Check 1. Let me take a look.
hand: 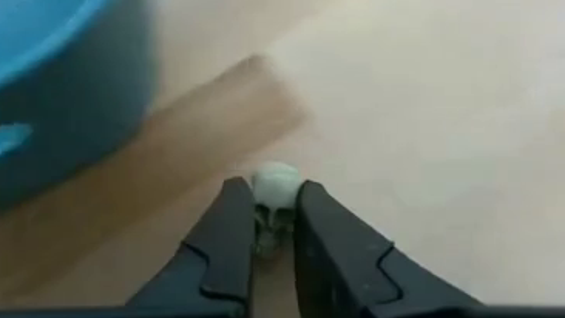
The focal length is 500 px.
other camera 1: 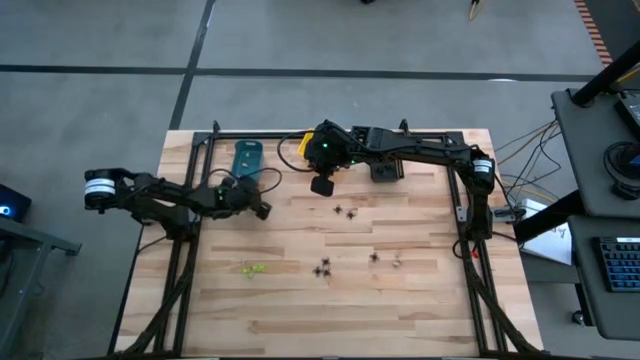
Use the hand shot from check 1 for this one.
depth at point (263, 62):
125 mm.
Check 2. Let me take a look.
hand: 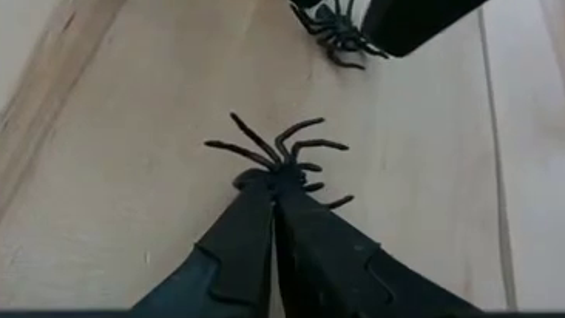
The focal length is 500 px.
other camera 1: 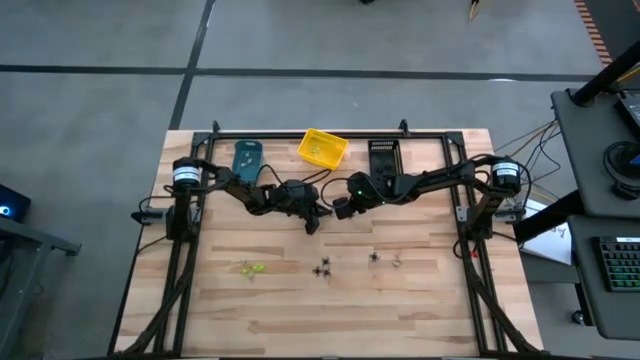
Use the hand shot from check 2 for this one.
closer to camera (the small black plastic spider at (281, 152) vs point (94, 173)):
Point (94, 173).
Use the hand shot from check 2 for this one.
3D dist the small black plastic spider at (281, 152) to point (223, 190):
20 mm.
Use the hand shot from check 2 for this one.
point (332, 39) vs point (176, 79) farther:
Point (332, 39).
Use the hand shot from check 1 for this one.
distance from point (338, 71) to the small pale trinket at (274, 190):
38 mm.
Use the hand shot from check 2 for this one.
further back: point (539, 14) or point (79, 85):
Point (539, 14).
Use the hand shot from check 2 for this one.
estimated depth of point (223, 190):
114 mm.
